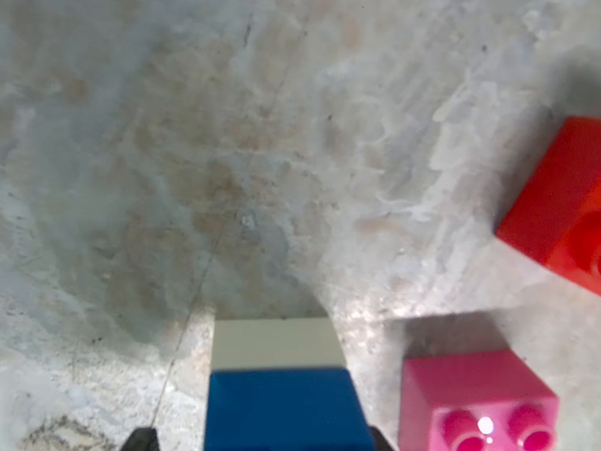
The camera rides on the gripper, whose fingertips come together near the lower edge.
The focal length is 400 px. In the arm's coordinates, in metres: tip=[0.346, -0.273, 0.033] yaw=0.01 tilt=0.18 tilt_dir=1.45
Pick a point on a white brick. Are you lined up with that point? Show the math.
White brick: pixel (272, 343)
Going straight down, the gripper lands at: (252, 445)
Offset right in the image ~ 0.006 m
Offset up in the image ~ 0.017 m
Image right, in the arm's axes = (cos(yaw), sin(yaw)) = (cos(0.01), sin(0.01)) = (1.000, 0.010)
Image up, in the arm's axes = (-sin(yaw), cos(yaw)) = (-0.010, 1.000)
Move = offset right * image right + offset up * image up = 0.006 * (1.000, 0.010) + 0.017 * (-0.010, 1.000) = (0.006, 0.017) m
Goal = tip + move = (0.346, -0.273) + (0.006, 0.017) = (0.352, -0.256) m
Distance to move = sqrt(0.006**2 + 0.017**2) = 0.018 m
Lined up (within 0.02 m)? 0.018 < 0.02, so yes
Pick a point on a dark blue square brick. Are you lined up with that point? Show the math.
Dark blue square brick: pixel (282, 430)
Going straight down, the gripper lands at: (252, 445)
Offset right in the image ~ 0.006 m
Offset up in the image ~ 0.014 m
Image right, in the arm's axes = (cos(yaw), sin(yaw)) = (cos(0.01), sin(0.01)) = (1.000, 0.010)
Image up, in the arm's axes = (-sin(yaw), cos(yaw)) = (-0.010, 1.000)
Move = offset right * image right + offset up * image up = 0.006 * (1.000, 0.010) + 0.014 * (-0.010, 1.000) = (0.006, 0.014) m
Goal = tip + move = (0.346, -0.273) + (0.006, 0.014) = (0.352, -0.259) m
Distance to move = sqrt(0.006**2 + 0.014**2) = 0.015 m
Lined up (within 0.02 m)? 0.015 < 0.02, so yes
